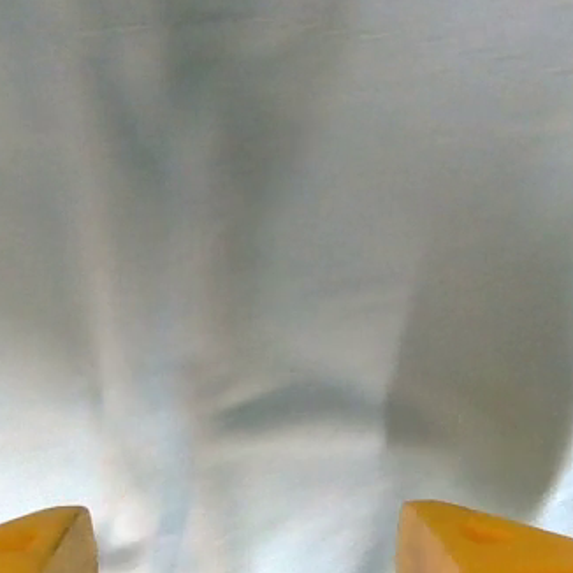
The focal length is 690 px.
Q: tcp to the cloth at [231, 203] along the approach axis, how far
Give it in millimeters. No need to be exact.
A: 21
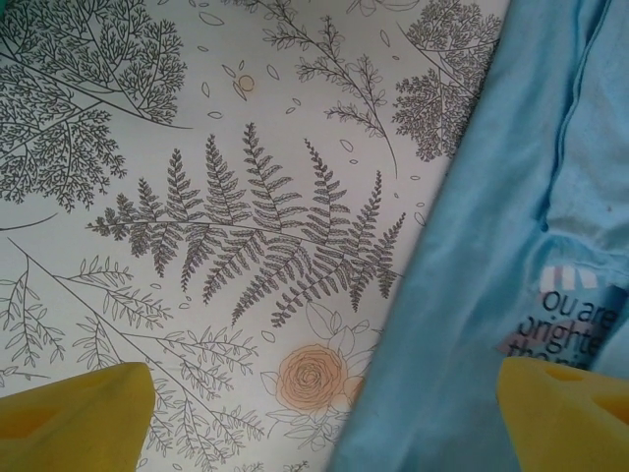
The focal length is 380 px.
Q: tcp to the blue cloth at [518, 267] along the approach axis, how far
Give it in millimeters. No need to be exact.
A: 137
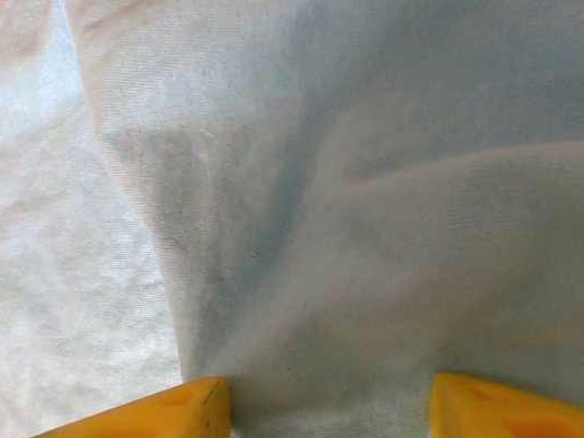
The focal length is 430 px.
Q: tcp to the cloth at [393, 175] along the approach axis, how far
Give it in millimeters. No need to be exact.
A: 20
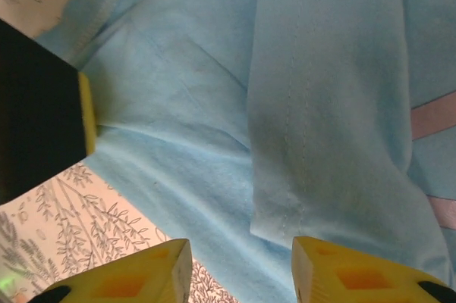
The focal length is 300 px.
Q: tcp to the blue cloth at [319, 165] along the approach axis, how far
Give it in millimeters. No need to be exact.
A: 30
